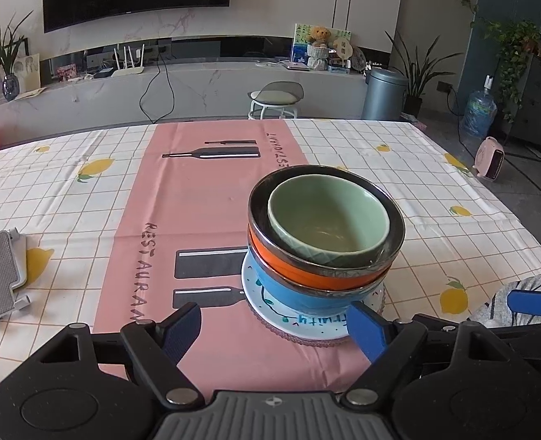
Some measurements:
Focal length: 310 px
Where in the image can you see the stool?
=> <274, 99>
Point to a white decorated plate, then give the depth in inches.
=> <313, 325>, 10.5 inches
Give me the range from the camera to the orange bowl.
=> 8.1 inches.
